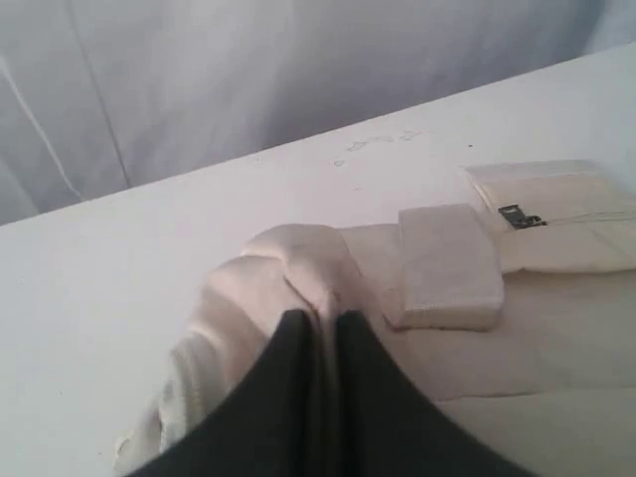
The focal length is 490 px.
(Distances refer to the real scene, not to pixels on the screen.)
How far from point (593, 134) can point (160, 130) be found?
0.351 m

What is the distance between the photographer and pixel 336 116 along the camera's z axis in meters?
0.450

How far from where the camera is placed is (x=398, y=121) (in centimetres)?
42.3

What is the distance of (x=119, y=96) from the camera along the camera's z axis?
1.157ft

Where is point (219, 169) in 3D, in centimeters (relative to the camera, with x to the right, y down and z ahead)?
(-7.8, -3.7, 39.0)

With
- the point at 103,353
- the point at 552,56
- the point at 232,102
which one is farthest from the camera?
the point at 552,56

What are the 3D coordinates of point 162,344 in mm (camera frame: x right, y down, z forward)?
(-90, 75, 287)

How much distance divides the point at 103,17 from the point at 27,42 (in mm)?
48

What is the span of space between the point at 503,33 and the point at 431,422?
1.607 ft

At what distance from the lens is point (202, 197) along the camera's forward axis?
36.8 cm

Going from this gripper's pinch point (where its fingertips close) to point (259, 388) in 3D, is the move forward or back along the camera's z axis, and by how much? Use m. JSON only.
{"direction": "back", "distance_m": 0.038}

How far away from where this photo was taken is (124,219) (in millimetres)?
355

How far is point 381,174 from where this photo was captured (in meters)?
0.376

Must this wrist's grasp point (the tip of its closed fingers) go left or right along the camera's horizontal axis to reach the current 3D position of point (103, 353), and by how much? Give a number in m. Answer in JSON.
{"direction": "left", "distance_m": 0.125}

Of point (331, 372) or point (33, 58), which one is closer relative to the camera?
point (331, 372)

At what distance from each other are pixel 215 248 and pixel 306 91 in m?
0.164

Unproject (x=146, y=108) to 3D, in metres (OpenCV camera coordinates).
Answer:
(-0.127, -0.080, 0.368)

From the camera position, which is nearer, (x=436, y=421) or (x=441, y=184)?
(x=436, y=421)

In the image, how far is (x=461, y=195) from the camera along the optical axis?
0.356 metres

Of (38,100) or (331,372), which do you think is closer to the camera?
(331,372)

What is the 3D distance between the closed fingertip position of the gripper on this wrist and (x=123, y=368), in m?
0.201

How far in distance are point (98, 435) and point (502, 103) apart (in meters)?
0.394

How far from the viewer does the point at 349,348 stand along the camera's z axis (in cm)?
9.6

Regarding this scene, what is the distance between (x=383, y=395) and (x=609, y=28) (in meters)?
0.629

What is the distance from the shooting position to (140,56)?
0.337 metres

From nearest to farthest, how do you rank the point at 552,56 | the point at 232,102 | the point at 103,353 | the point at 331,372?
the point at 331,372 → the point at 103,353 → the point at 232,102 → the point at 552,56

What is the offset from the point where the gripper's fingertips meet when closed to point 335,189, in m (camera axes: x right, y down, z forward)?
(0.013, -0.052, 0.246)
